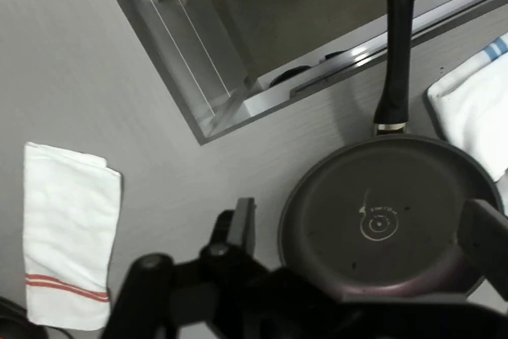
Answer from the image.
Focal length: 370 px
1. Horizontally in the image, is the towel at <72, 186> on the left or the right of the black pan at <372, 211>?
Left
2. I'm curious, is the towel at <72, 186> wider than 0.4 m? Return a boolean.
False
